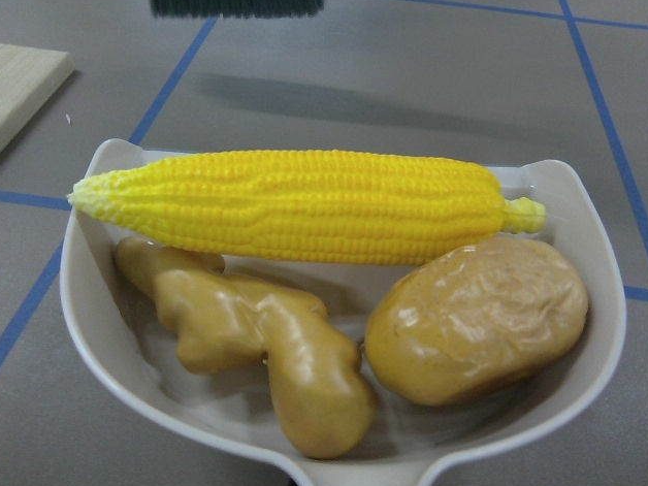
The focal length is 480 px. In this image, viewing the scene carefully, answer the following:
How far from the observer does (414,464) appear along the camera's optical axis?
5.59 inches

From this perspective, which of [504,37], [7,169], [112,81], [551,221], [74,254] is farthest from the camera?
[504,37]

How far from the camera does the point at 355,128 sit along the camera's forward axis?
404 mm

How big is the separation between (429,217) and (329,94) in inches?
10.65

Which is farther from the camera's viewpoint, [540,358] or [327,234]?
[327,234]

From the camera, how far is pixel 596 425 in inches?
10.05

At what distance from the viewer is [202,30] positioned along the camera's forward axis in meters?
0.50

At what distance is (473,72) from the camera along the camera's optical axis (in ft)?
1.53

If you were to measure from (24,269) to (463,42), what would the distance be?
0.45m

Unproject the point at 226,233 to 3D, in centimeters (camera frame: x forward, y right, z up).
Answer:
(18.8, -3.8, 0.4)

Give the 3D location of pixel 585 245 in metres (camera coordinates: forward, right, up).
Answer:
(0.199, 0.108, -0.001)

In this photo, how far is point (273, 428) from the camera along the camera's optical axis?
0.626 ft

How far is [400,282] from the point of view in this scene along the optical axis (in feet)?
0.62

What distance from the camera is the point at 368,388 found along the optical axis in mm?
169

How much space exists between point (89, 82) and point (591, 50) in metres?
0.50

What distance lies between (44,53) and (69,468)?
14.30 inches

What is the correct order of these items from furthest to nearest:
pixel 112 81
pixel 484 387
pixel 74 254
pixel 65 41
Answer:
pixel 65 41
pixel 112 81
pixel 74 254
pixel 484 387

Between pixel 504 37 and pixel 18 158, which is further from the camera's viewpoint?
pixel 504 37

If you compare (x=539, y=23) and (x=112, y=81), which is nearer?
(x=112, y=81)

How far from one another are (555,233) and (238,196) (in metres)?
0.14

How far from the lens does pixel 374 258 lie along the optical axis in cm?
19.6

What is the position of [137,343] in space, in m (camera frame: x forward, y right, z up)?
(0.205, -0.079, -0.043)

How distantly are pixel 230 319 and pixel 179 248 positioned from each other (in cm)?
4.1
